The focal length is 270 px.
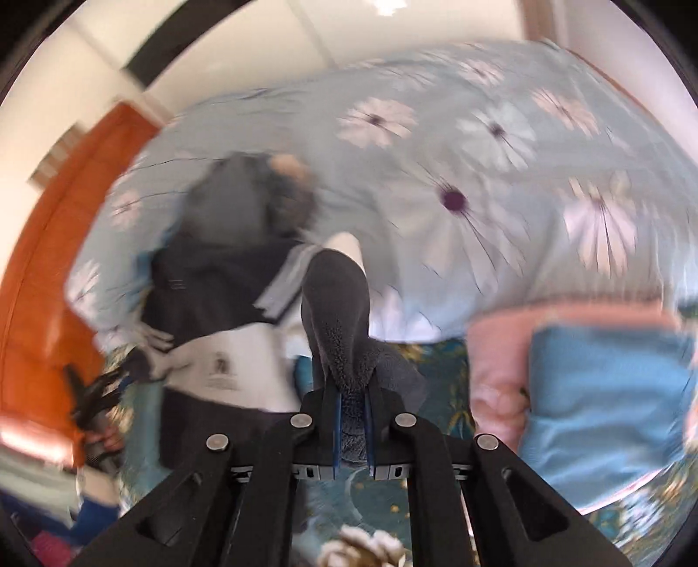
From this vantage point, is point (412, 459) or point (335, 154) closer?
point (412, 459)

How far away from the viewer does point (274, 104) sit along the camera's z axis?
2.911 feet

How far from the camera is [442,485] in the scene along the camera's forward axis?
5.1 centimetres

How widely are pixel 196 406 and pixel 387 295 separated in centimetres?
43.4

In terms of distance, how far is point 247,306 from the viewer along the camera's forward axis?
0.42 metres

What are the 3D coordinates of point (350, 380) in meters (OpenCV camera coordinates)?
(0.001, 0.034, 0.109)

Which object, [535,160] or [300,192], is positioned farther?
[300,192]

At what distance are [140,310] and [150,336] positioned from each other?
0.08 meters

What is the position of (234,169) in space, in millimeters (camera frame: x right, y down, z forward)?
(-216, -244, 432)

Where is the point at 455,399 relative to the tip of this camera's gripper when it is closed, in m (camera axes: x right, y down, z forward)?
(0.138, 0.095, 0.182)

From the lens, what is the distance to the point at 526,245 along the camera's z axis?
0.27 m

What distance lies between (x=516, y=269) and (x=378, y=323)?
0.19 meters

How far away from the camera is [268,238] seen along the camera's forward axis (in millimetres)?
441

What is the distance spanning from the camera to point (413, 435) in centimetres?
7.2

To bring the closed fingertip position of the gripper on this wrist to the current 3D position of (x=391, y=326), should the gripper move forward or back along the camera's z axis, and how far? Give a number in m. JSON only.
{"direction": "forward", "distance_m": 0.217}

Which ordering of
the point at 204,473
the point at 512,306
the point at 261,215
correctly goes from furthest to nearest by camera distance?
1. the point at 261,215
2. the point at 512,306
3. the point at 204,473

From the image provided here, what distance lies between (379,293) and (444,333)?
0.10 m

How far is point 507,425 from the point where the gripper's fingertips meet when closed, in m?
0.23

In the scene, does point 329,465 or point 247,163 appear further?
point 247,163

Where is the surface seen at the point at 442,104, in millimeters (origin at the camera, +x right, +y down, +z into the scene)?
(223, -463, 484)

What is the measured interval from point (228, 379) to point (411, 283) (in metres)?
0.36

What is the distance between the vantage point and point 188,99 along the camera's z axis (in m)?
1.02

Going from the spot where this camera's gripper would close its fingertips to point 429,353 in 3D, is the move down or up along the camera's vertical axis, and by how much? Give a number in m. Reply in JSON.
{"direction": "down", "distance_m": 0.037}

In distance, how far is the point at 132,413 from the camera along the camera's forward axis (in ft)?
1.88

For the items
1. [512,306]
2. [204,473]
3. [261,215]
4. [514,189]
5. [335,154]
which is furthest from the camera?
[335,154]

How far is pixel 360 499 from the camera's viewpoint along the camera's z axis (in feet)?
0.94

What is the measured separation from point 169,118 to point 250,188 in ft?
4.83
